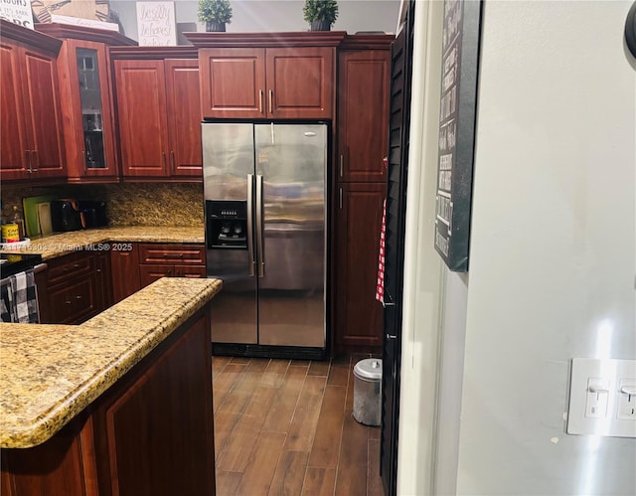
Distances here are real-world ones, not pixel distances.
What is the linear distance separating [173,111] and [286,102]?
0.95 meters

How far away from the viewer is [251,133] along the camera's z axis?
345 cm

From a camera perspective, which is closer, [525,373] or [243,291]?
[525,373]

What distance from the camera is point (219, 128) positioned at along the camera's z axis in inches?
137

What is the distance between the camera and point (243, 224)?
11.9ft

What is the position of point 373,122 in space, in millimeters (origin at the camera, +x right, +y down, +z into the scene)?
(390, -885, 3545)

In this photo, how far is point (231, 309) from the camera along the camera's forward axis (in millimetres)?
3736

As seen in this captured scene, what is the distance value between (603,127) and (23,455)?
1261mm

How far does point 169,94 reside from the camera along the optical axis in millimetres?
3820

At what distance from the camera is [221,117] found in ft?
11.7

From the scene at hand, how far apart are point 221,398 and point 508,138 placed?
9.21 feet

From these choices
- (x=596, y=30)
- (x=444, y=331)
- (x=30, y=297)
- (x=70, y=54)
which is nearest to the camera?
(x=596, y=30)

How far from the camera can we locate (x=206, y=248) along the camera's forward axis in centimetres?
368

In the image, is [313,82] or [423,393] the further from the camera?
[313,82]

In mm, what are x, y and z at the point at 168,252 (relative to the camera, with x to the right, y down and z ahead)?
(-1135, 38, 3807)

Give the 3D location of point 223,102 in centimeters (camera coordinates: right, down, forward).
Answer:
(-67, -102, 354)

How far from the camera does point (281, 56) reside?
11.3ft

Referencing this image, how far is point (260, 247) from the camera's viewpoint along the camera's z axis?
3588 millimetres

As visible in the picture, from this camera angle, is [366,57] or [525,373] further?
[366,57]

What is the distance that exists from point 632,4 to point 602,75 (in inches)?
4.1

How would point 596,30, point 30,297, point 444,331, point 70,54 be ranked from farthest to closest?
point 70,54
point 30,297
point 444,331
point 596,30

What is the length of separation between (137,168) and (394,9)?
7.73 ft

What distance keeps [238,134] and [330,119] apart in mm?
649
